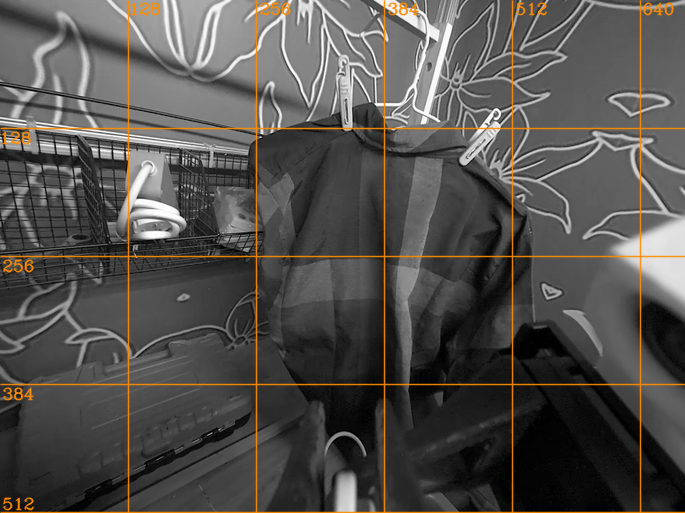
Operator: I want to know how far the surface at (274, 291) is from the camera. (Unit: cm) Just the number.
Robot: 40.3
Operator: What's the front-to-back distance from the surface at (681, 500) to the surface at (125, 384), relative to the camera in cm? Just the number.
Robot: 39.1
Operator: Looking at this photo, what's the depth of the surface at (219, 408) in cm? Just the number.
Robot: 46.4
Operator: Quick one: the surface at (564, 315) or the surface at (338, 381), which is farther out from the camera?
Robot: surface at (564, 315)
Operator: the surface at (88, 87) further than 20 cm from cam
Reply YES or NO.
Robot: YES.
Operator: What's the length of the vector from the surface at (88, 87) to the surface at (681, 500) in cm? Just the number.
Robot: 56.8
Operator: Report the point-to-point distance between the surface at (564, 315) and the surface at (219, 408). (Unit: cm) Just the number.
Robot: 69.9
